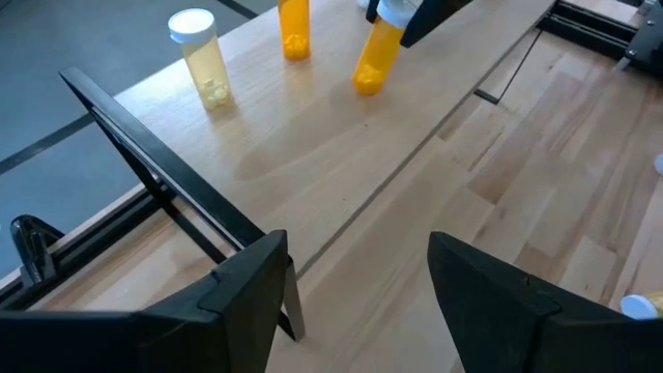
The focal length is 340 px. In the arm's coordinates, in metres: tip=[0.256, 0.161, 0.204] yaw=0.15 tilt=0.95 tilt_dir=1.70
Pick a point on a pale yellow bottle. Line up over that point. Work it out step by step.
Pale yellow bottle: at (203, 57)
Spot straight below the gripper: (341, 354)
Offset right in the image ≈ -0.089 m
Offset up in the image ≈ 0.136 m
Image right, in the arm's axes = (cos(yaw), sin(yaw)) = (cos(0.15), sin(0.15)) = (0.989, 0.149)
Image up, in the arm's axes = (-sin(yaw), cos(yaw)) = (-0.149, 0.989)
Move = offset right × image right + offset up × image up = -0.089 × (0.989, 0.149) + 0.136 × (-0.149, 0.989) = (-0.108, 0.121) m
Target = tip + move = (0.256, 0.161) + (-0.108, 0.121) = (0.148, 0.282) m
Length of the move = √((-0.108)² + 0.121²) = 0.162 m
Lined up to begin with (within 0.02 m)? 0.162 ≥ 0.02, so no
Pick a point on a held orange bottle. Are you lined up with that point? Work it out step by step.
Held orange bottle: at (377, 52)
Spot straight below the gripper: (341, 354)
Offset right in the image ≈ 0.021 m
Offset up in the image ≈ 0.157 m
Image right, in the arm's axes = (cos(yaw), sin(yaw)) = (cos(0.15), sin(0.15)) = (0.989, 0.149)
Image up, in the arm's axes = (-sin(yaw), cos(yaw)) = (-0.149, 0.989)
Move = offset right × image right + offset up × image up = 0.021 × (0.989, 0.149) + 0.157 × (-0.149, 0.989) = (-0.003, 0.158) m
Target = tip + move = (0.256, 0.161) + (-0.003, 0.158) = (0.253, 0.319) m
Length of the move = √((-0.003)² + 0.158²) = 0.158 m
Lined up (within 0.02 m)? 0.158 ≥ 0.02, so no
